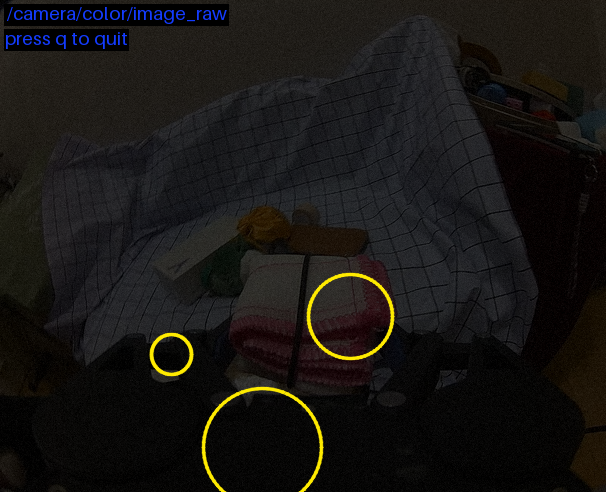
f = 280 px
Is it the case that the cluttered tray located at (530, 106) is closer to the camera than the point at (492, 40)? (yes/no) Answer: Yes
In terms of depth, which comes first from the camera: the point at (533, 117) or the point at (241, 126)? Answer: The point at (533, 117)
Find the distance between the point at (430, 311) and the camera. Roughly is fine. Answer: 32 centimetres
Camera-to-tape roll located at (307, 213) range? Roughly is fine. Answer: 51 centimetres
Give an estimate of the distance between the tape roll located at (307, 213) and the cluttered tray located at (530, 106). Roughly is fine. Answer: 48 centimetres
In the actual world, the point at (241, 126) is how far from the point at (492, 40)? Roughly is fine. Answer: 74 centimetres
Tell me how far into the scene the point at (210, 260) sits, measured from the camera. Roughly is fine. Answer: 42 centimetres
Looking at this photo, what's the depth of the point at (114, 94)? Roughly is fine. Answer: 53 centimetres
